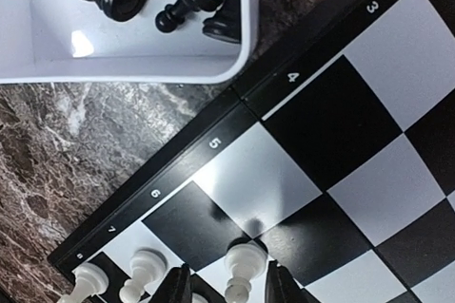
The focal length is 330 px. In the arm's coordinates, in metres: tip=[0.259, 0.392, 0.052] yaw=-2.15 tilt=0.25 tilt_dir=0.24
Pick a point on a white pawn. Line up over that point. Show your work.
White pawn: pixel (243, 267)
Going straight down, the gripper lands at: (240, 240)
Gap right in the image ≈ 0.002 m
Gap up in the image ≈ -0.008 m
Image right, in the arm's axes = (cos(yaw), sin(yaw)) = (cos(-2.15), sin(-2.15)) = (-0.547, -0.837)
Image up, in the arm's axes = (-sin(yaw), cos(yaw)) = (0.837, -0.547)
Move = gap right · image right + gap up · image up = 0.002 · (-0.547, -0.837) + (-0.008) · (0.837, -0.547) = (-0.008, 0.003) m
Target = tip + move = (0.259, 0.392) + (-0.008, 0.003) = (0.251, 0.395) m
Distance to move = √((-0.008)² + 0.003²) = 0.009 m
Lined up before the move (within 0.02 m)? 0.009 < 0.02, so yes
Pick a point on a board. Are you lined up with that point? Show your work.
Board: pixel (407, 76)
Going straight down, the gripper lands at: (240, 240)
Gap right in the image ≈ 0.051 m
Gap up in the image ≈ 0.063 m
Image right, in the arm's axes = (cos(yaw), sin(yaw)) = (cos(-2.15), sin(-2.15)) = (-0.547, -0.837)
Image up, in the arm's axes = (-sin(yaw), cos(yaw)) = (0.837, -0.547)
Move = gap right · image right + gap up · image up = 0.051 · (-0.547, -0.837) + 0.063 · (0.837, -0.547) = (0.025, -0.077) m
Target = tip + move = (0.259, 0.392) + (0.025, -0.077) = (0.284, 0.315) m
Distance to move = √(0.025² + (-0.077)²) = 0.081 m
Lined up (within 0.02 m)? 0.081 ≥ 0.02, so no
